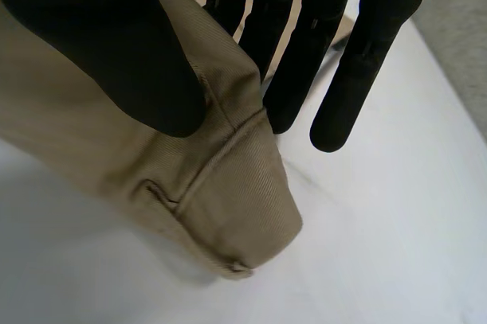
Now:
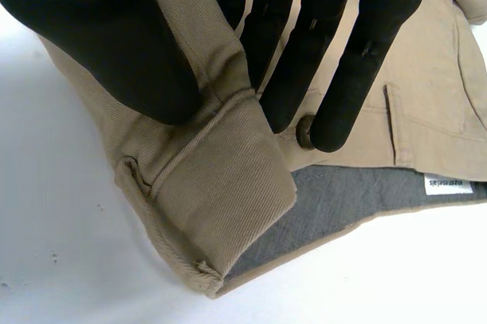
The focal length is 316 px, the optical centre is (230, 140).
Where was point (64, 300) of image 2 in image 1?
out of view
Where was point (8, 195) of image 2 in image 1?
out of view
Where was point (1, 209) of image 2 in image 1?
out of view
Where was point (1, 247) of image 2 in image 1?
out of view
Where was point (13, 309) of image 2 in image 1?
out of view
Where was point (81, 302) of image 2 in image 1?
out of view
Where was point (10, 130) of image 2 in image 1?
out of view
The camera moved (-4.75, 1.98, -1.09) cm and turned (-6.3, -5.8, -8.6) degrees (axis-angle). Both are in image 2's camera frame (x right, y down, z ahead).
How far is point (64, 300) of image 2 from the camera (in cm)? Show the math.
In image 1: out of view, so can't triangulate
Estimated depth ≈ 10.6 cm
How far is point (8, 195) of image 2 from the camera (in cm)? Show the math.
In image 1: out of view, so can't triangulate
Estimated depth ≈ 10.5 cm
